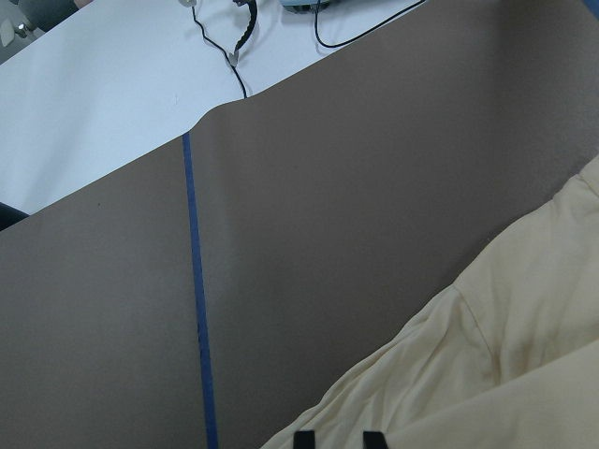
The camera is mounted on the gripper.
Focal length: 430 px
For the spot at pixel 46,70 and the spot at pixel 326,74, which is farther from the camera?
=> spot at pixel 46,70
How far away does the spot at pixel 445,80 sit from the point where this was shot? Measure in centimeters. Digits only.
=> 37.8
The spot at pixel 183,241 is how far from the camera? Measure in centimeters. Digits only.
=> 43.5
